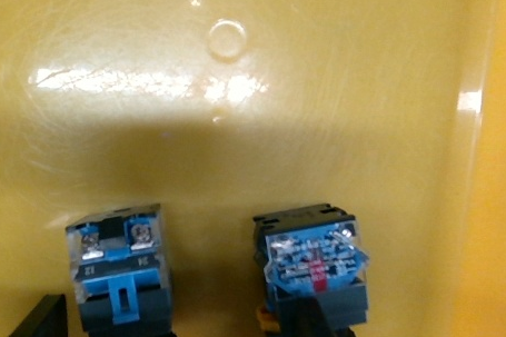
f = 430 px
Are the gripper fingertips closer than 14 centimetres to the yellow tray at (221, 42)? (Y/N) Y
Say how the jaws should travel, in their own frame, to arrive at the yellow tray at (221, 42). Move 1.4 centimetres right, 10.2 centimetres up and 1.4 centimetres forward.
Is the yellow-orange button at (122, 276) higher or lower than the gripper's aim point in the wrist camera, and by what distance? Approximately 2.4 centimetres up.
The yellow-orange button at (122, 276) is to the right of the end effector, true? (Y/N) N
